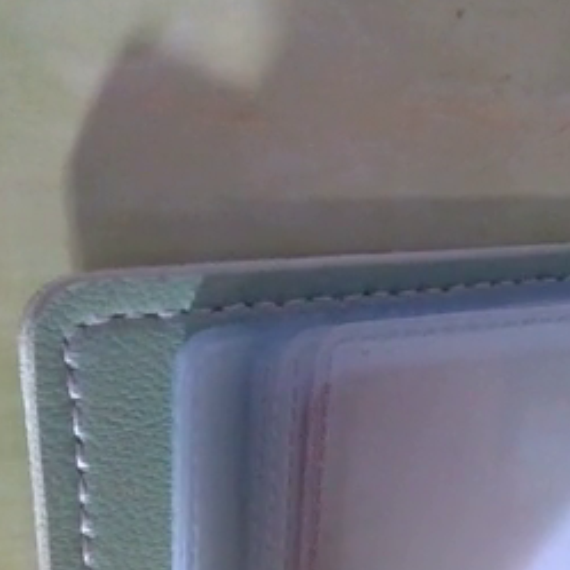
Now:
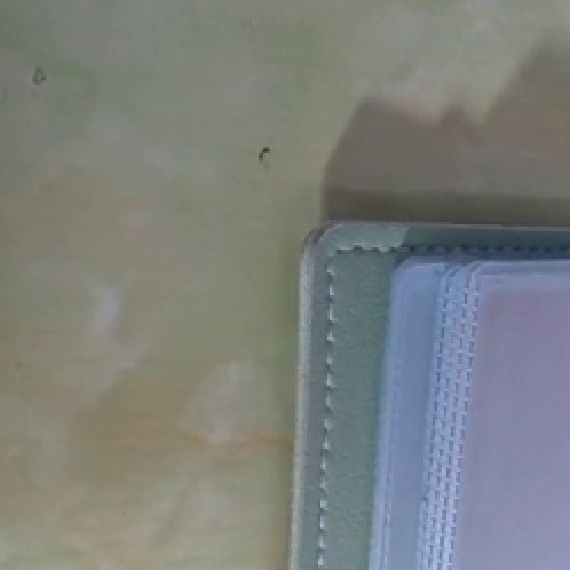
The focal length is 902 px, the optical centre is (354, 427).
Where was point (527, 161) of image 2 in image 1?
[382, 165]
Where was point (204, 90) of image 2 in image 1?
out of view
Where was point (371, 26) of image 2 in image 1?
out of view
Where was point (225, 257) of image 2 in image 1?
out of view
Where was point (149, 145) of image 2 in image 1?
out of view
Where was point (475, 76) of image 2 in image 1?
[281, 33]
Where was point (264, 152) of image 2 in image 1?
out of view
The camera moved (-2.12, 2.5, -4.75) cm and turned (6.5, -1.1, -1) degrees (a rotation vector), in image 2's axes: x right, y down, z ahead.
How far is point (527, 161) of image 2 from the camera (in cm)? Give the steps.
Same point in image 1: (382, 165)
Lens distortion: small
Without the rotation = (382, 165) rotated by (-6.5, 1.1, 1) degrees = (402, 273)
Shift in x = 402 - 527 = -125 px
Pixels from centre = 402 - 354 = 48 px
Depth = (focal length * move right - pixels from centre * move ahead) / shift = (902 * (-2.12) - 48 * (-4.75)) / (-125) = (-1912.24 - (-228)) / (-125) = -1684.24 / (-125) = 13.5 cm
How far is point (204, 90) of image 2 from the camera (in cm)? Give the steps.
Same point in image 1: out of view, so can't triangulate
Estimated depth ≈ 11.1 cm
